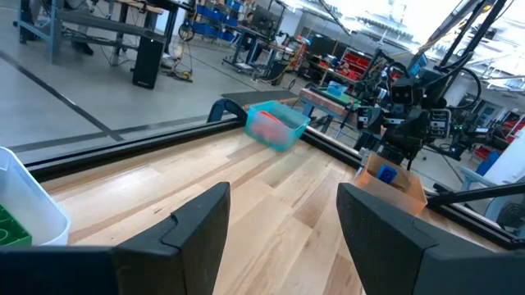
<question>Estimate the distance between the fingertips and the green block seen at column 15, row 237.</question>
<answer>Approx. 234 millimetres</answer>
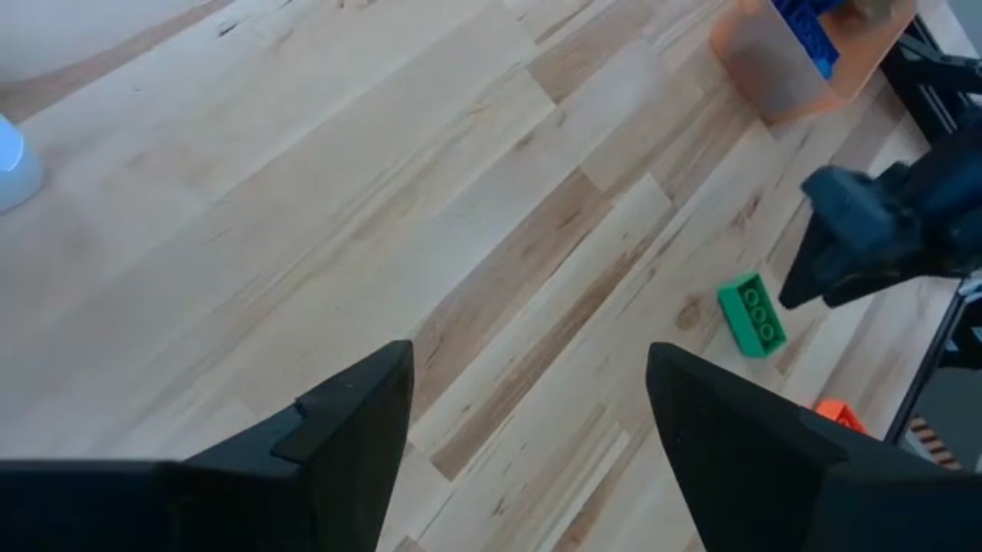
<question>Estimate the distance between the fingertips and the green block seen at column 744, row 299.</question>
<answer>Approx. 354 millimetres</answer>
